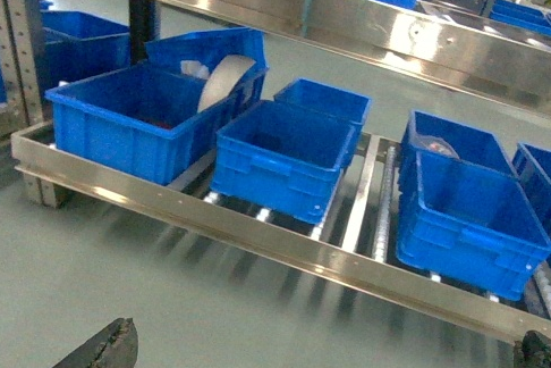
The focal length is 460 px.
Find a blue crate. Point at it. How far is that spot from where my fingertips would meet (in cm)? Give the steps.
Where the fingertips would meet: pixel (317, 326), depth ≈ 10.1 cm
Blue crate: pixel (279, 161), depth ≈ 114.3 cm
Forward = object depth - fingertip depth = 114.3 - 10.1 = 104.2 cm
Right of the fingertips ≈ -0.4 cm
Down from the fingertips ≈ -17.7 cm
Straight-line distance = sqrt(forward^2 + right^2 + down^2) = sqrt(104.2^2 + (-0.4)^2 + (-17.7)^2) = 105.7 cm
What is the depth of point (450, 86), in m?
0.804
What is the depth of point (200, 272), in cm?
148.1
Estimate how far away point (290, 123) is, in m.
1.521
